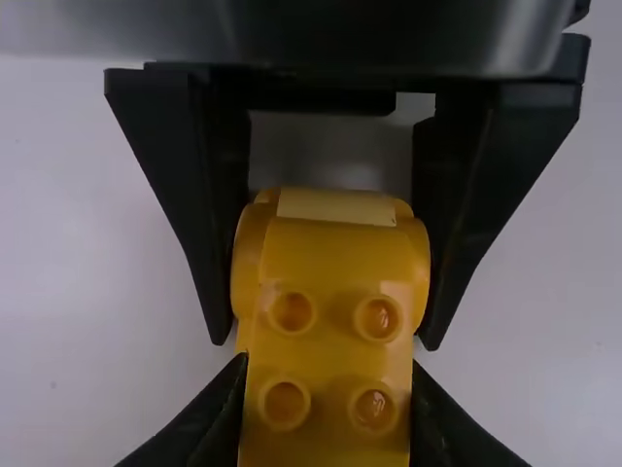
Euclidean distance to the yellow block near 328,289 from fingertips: 26 millimeters
